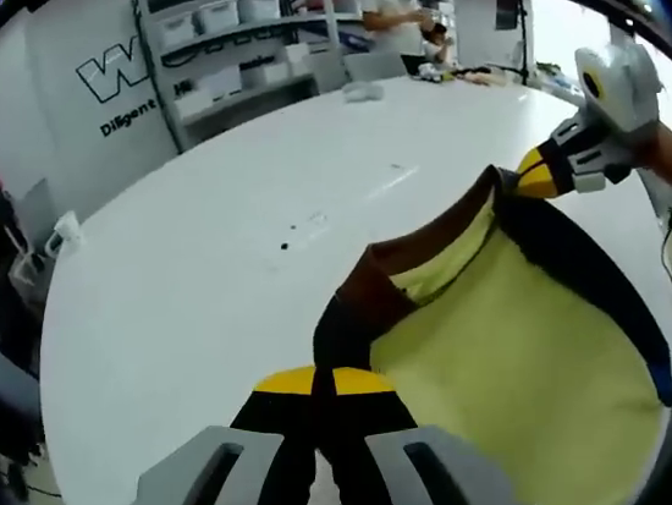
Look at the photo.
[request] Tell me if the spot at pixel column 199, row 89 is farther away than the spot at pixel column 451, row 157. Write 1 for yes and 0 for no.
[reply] 1
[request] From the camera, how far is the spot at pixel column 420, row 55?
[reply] Its depth is about 1113 mm.
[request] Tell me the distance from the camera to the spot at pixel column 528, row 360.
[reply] 147 mm.
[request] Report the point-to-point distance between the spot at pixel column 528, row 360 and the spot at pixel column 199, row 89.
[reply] Best guess: 2071 mm.
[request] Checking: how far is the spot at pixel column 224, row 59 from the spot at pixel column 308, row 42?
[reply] They're about 963 mm apart.
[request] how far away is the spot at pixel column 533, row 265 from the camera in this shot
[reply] The camera is 199 mm from the spot at pixel column 533, row 265.
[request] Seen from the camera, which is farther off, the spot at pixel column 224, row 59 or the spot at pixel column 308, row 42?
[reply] I think the spot at pixel column 308, row 42.
